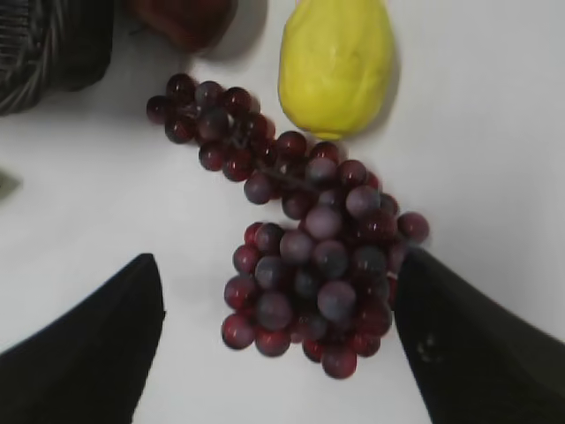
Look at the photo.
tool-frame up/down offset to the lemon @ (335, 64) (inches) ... 1.7 up
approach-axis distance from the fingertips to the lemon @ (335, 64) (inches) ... 5.0
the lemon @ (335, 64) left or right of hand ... right
